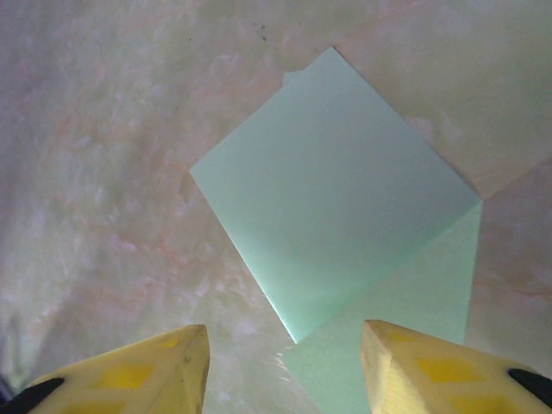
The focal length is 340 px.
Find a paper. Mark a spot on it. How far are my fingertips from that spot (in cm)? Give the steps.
Where the fingertips would meet: pixel (284, 339), depth ≈ 9.3 cm
Paper: pixel (326, 191), depth ≈ 16.2 cm
Ahead = object depth - fingertip depth = 16.2 - 9.3 = 6.9 cm
Right of the fingertips ≈ 2.1 cm
Down from the fingertips ≈ -4.4 cm
Total distance = sqrt(ahead^2 + right^2 + down^2) = sqrt(6.9^2 + 2.1^2 + (-4.4)^2) = 8.4 cm
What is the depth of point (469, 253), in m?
0.126
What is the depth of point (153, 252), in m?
0.235
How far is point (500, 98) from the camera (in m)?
0.124
